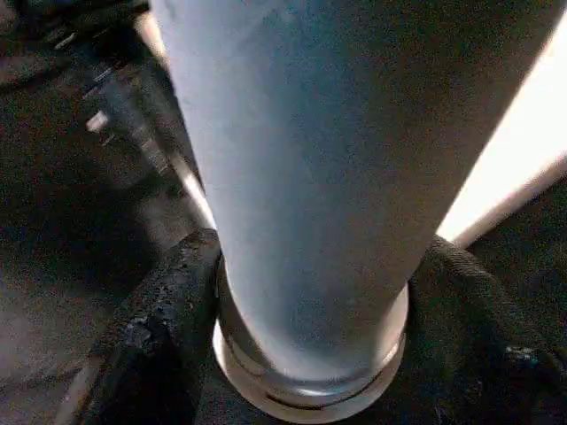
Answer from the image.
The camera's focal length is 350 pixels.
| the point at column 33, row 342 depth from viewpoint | 5 inches |
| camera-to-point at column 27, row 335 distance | 5 inches |
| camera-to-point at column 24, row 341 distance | 5 inches |
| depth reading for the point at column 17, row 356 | 5 inches |
